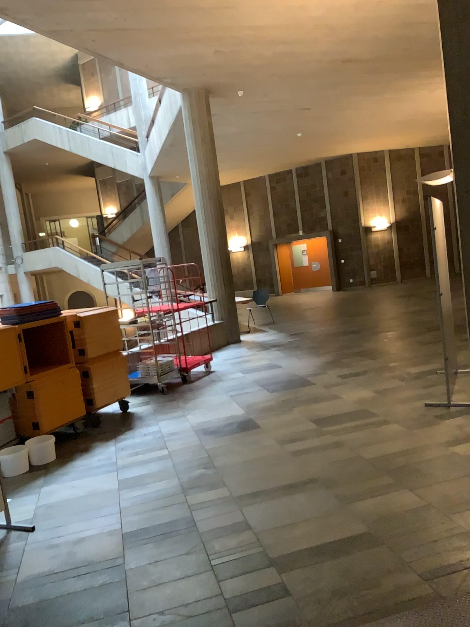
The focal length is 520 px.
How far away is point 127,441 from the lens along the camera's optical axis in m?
4.94

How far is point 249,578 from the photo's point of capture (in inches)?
105

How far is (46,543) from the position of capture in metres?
3.25

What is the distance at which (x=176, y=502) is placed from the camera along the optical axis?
3582 millimetres

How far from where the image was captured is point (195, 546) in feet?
9.86

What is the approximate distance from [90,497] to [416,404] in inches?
117

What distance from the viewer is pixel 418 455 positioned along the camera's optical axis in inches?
150

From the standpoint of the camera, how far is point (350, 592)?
2443 millimetres

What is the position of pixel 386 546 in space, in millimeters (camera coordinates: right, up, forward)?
(793, -1233, 2752)

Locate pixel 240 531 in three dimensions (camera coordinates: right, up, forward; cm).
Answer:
(2, -130, 310)

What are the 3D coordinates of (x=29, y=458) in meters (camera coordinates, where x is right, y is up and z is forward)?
(-1.77, -1.25, 4.49)

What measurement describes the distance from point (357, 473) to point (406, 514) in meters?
0.65

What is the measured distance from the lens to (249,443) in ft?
14.7

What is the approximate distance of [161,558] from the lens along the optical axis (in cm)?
293

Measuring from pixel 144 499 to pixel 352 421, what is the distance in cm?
199
